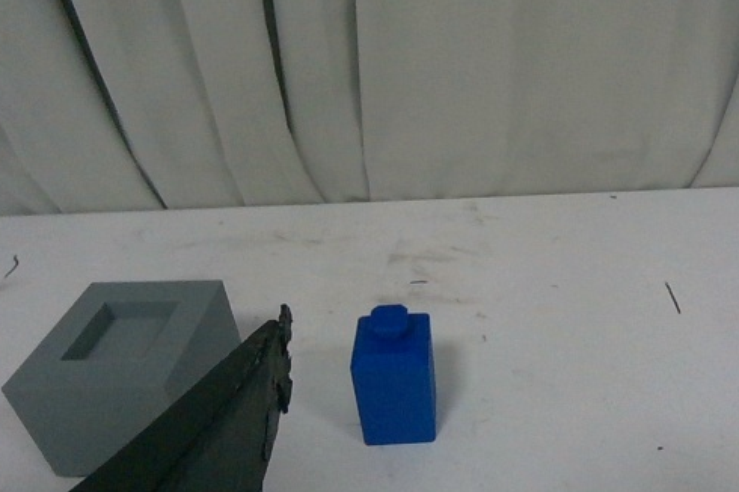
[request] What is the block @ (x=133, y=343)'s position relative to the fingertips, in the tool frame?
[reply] 210 millimeters left, then 197 millimeters down, then 194 millimeters forward
